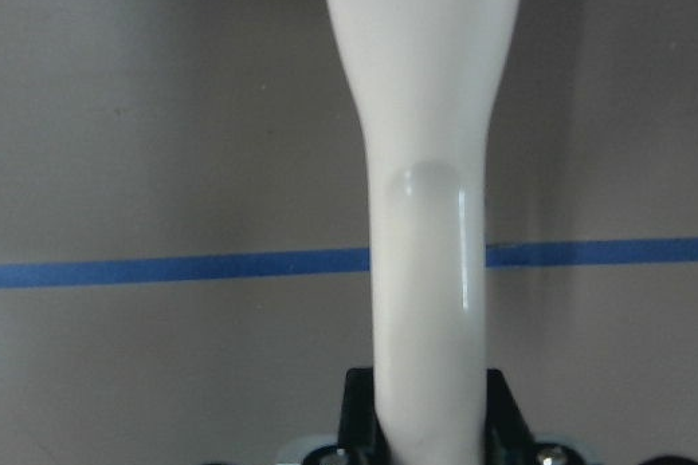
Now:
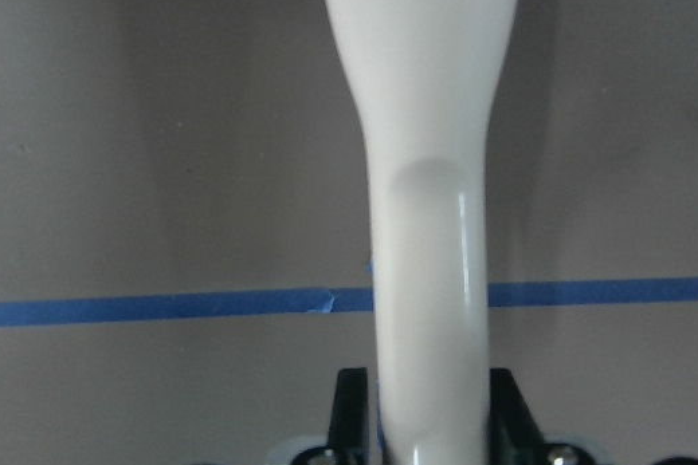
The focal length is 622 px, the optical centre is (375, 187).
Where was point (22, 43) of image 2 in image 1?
[120, 12]
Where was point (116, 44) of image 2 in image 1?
[206, 11]
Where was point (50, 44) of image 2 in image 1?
[146, 12]
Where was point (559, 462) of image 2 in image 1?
on the gripper
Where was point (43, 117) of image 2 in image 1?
[138, 82]
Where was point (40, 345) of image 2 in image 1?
[128, 302]
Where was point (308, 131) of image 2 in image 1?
hidden
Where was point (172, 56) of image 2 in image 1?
[258, 22]
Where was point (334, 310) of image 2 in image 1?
hidden
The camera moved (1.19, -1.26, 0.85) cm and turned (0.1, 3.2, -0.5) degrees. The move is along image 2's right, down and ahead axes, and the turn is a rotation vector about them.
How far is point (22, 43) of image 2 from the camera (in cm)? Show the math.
Same point in image 1: (120, 12)
Lens distortion: small
Corrected for the turn = (120, 12) rotated by (-0.1, -3.2, 0.5) degrees = (80, 6)
Parallax in x = 80 − 22 = 58 px
Pixels from centre = 80 − 375 = -295 px
Depth = (focal length × move right − pixels from centre × move ahead) ÷ parallax = (622 × 1.19 − (-295) × 0.85) ÷ 58 = (740.18 − (-250.75)) ÷ 58 = 990.93 ÷ 58 = 17.1 cm
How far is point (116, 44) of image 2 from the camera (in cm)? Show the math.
Same point in image 1: (206, 11)
Lens distortion: small
Corrected for the turn = (206, 11) rotated by (-0.1, -3.2, 0.5) degrees = (170, 8)
Parallax in x = 170 − 116 = 54 px
Pixels from centre = 170 − 375 = -205 px
Depth = (focal length × move right − pixels from centre × move ahead) ÷ parallax = (622 × 1.19 − (-205) × 0.85) ÷ 54 = (740.18 − (-174.25)) ÷ 54 = 914.43 ÷ 54 = 16.9 cm
